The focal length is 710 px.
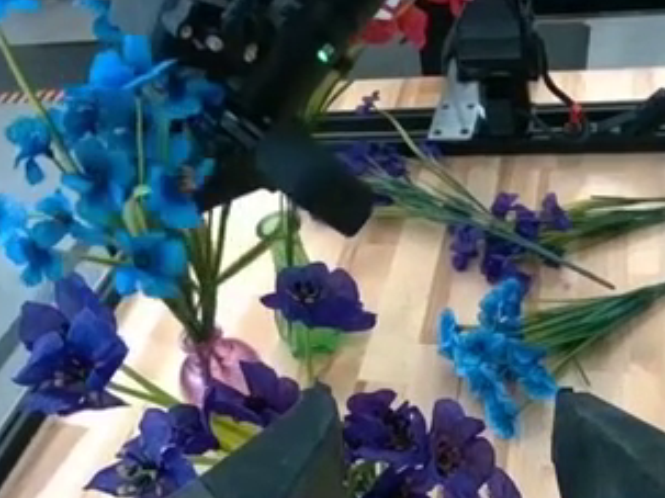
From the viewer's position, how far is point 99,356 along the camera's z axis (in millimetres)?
182

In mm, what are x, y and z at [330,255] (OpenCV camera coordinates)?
(-1, 7, 719)

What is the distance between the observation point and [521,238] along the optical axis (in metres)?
0.647

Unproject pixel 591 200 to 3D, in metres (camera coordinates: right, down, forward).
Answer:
(0.253, -0.047, 0.679)

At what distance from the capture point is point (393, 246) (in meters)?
0.710

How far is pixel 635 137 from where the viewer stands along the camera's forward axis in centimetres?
73.1

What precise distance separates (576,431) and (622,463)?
0.014 meters

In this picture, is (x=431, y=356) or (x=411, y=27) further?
(x=431, y=356)

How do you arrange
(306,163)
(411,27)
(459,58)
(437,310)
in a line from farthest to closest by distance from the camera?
(459,58)
(437,310)
(411,27)
(306,163)

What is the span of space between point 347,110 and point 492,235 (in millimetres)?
303

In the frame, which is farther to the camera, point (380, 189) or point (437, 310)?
point (380, 189)

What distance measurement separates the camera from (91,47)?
3.543 metres

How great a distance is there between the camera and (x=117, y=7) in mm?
326

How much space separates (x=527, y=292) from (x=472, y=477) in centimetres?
47.4

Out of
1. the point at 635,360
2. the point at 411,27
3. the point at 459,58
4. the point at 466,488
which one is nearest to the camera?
the point at 466,488

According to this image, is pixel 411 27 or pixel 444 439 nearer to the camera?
pixel 444 439

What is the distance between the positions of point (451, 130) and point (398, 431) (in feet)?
2.116

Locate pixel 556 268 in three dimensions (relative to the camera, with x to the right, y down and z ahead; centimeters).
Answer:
(20.5, 1.8, 63.6)

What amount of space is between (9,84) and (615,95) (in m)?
3.237

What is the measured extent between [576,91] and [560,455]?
0.813 m

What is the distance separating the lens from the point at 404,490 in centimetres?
19.3

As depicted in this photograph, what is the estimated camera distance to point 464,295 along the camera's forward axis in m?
0.639

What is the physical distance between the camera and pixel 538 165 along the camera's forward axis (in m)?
0.758
